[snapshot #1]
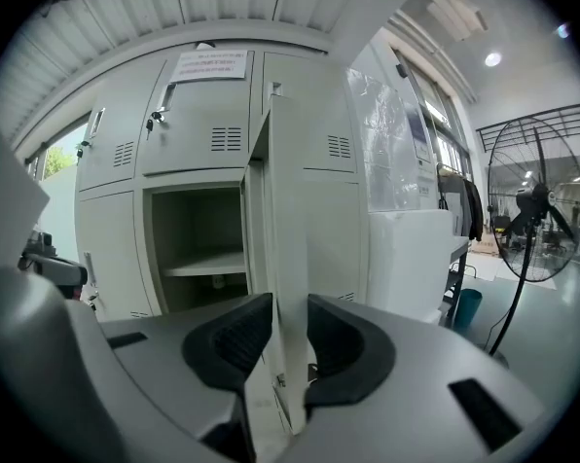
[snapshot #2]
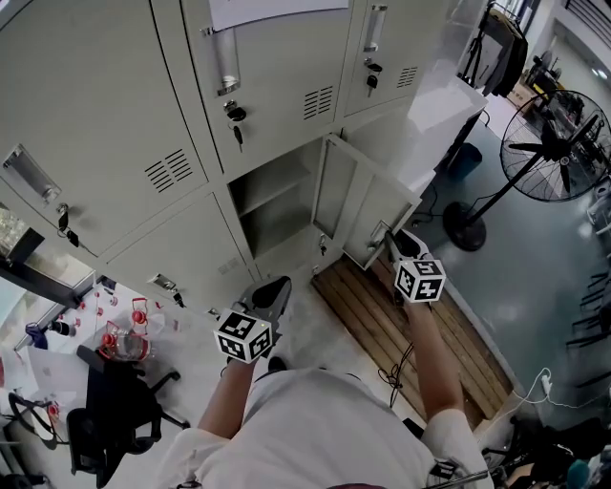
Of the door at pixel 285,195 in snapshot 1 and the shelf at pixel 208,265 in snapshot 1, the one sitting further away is the shelf.
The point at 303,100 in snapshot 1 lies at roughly 0.320 meters from the camera.
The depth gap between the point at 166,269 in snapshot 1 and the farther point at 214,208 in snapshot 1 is 0.317 meters.
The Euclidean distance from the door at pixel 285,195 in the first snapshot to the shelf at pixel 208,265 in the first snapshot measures 0.386 meters.
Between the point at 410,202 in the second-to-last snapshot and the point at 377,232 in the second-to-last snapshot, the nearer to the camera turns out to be the point at 377,232 in the second-to-last snapshot.
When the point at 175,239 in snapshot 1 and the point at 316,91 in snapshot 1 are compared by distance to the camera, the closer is the point at 316,91 in snapshot 1.
